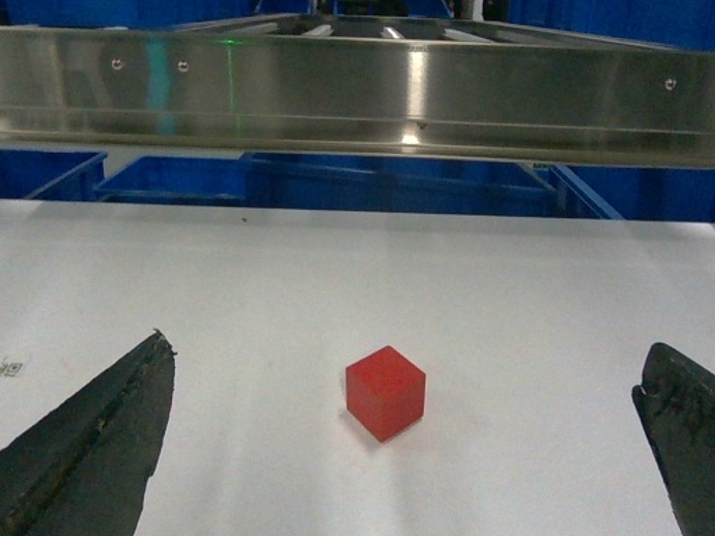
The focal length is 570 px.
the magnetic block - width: 5.2 cm
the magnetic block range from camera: 32.1 cm
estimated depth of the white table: 47.5 cm
